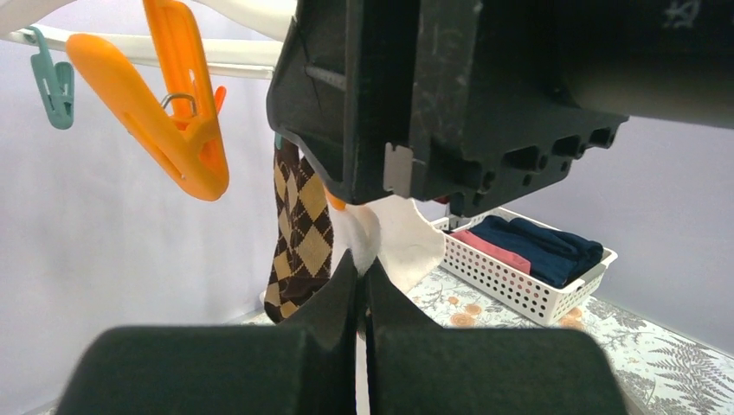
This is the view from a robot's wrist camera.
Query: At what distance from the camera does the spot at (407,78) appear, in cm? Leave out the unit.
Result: 7.3
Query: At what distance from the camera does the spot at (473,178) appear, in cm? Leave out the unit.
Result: 6.9
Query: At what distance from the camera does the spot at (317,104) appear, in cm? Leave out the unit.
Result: 10.6
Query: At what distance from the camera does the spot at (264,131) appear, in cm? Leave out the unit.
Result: 56.8
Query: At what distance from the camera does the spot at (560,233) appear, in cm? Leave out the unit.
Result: 74.0
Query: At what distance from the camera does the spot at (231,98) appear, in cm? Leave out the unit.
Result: 52.1
